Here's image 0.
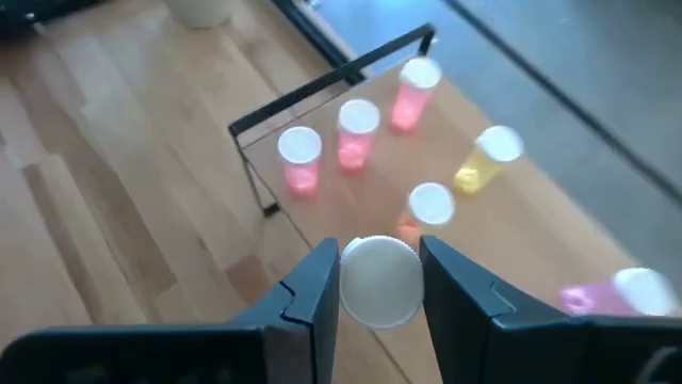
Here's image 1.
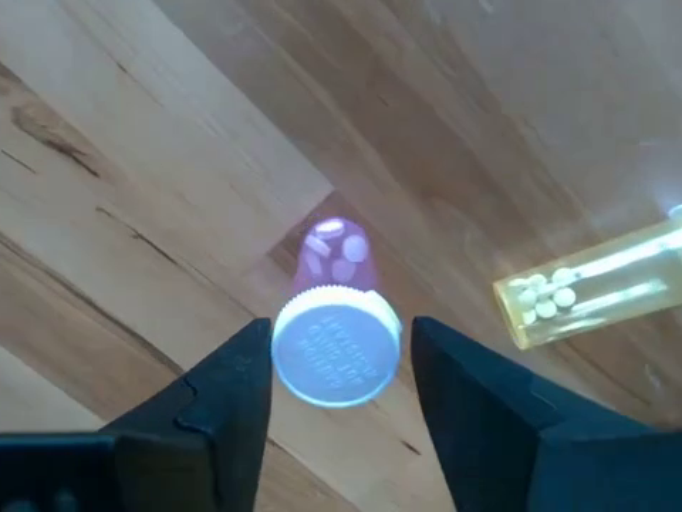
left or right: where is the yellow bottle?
right

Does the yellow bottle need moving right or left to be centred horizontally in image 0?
left

